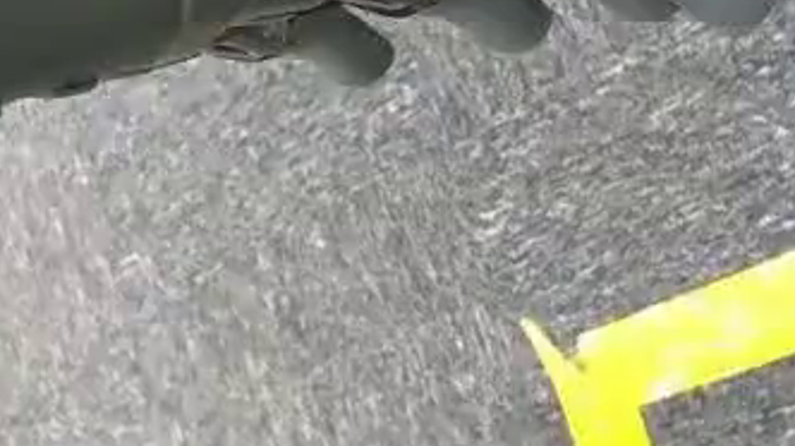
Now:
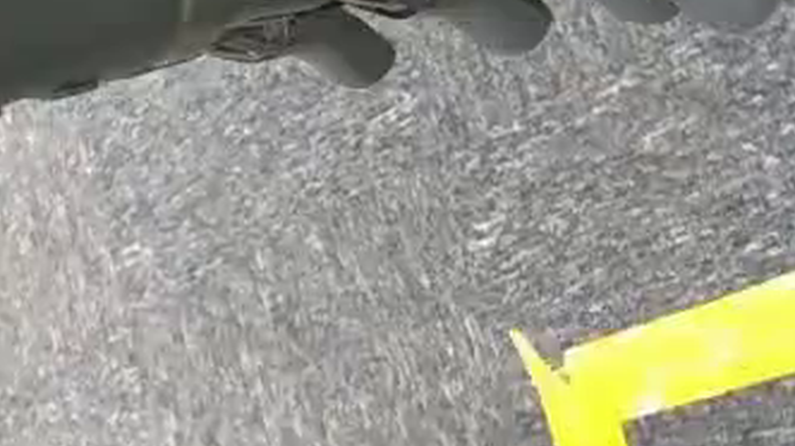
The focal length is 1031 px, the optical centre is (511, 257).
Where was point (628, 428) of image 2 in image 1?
[646, 412]
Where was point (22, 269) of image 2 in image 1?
[20, 285]
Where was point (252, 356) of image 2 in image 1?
[257, 360]
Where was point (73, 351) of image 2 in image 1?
[73, 366]
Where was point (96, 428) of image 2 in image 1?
[101, 443]
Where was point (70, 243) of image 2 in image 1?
[68, 256]
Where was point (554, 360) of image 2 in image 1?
[567, 347]
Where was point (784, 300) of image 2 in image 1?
out of view
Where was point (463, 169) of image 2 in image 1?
[466, 158]
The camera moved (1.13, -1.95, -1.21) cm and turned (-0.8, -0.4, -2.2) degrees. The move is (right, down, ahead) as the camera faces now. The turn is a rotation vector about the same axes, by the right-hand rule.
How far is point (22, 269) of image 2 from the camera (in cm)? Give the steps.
Match in image 1: (20, 285)
Lens distortion: small
Corrected for the turn = (20, 285) rotated by (0.8, 0.4, 2.2) degrees = (28, 252)
Disparity in y = 252 − 269 = -17 px
Pixels from centre = 252 − 257 = -5 px
Depth = (focal length × move down − pixels from centre × move ahead) ÷ disparity = (1031 × (-1.95) − (-5) × (-1.21)) ÷ (-17) = (-2010.45 − 6.05) ÷ (-17) = -2016.5 ÷ (-17) = 118.6 cm
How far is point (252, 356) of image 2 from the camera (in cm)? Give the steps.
Match in image 1: (257, 360)
Lens distortion: small
Corrected for the turn = (257, 360) rotated by (0.8, 0.4, 2.2) degrees = (261, 336)
Disparity in y = 336 − 356 = -20 px
Pixels from centre = 336 − 257 = 79 px
Depth = (focal length × move down − pixels from centre × move ahead) ÷ disparity = (1031 × (-1.95) − 79 × (-1.21)) ÷ (-20) = (-2010.45 − (-95.59)) ÷ (-20) = -1914.86 ÷ (-20) = 95.7 cm
